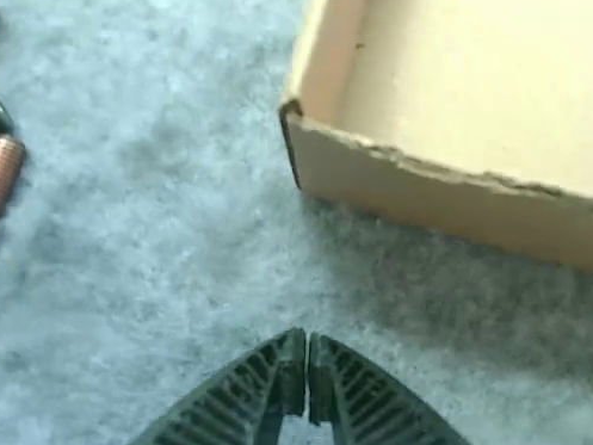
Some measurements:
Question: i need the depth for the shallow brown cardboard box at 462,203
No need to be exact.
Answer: I'd estimate 12 centimeters.

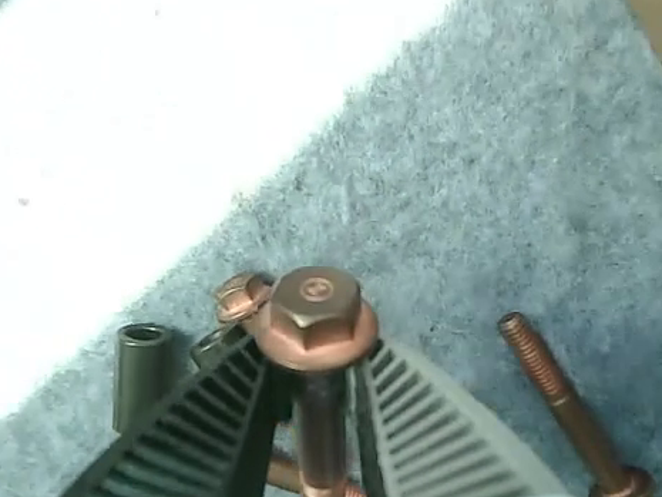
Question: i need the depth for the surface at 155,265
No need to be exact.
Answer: I'd estimate 21 centimeters.

